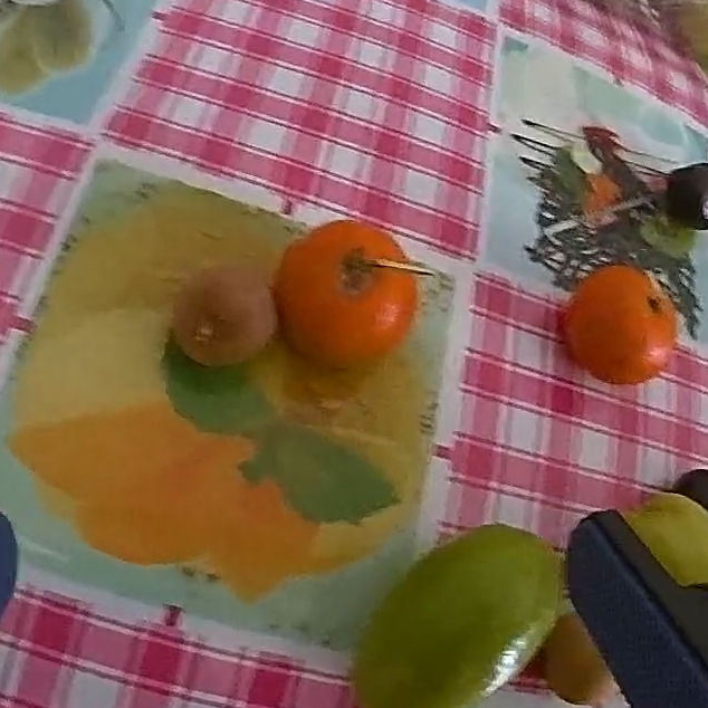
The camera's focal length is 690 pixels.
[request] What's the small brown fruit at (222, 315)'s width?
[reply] About 2.5 centimetres.
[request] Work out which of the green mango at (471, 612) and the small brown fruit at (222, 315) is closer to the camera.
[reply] The green mango.
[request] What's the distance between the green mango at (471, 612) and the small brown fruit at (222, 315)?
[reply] About 8.9 centimetres.
